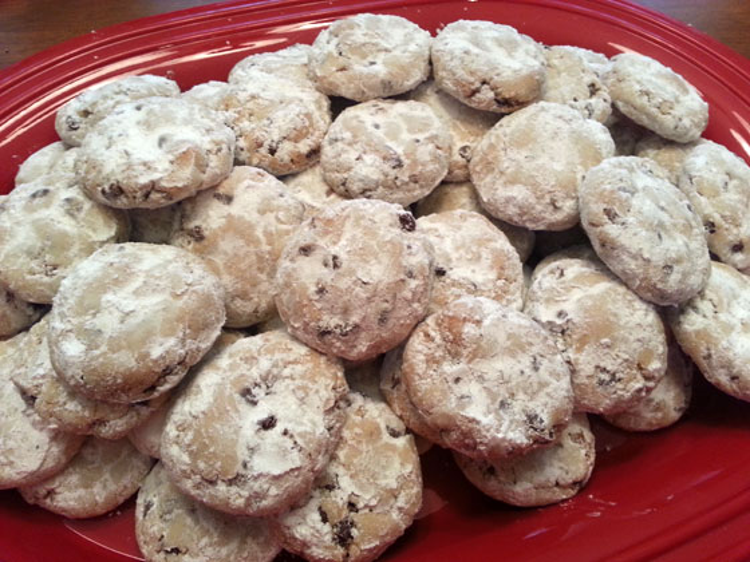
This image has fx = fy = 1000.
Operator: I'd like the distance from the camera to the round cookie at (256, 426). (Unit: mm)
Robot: 302
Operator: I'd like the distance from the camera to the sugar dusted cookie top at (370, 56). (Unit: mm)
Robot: 366
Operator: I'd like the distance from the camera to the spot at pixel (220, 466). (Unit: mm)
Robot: 300
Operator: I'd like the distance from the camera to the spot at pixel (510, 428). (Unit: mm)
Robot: 307
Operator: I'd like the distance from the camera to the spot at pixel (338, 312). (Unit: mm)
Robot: 310
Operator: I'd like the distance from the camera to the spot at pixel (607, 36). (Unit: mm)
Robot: 479
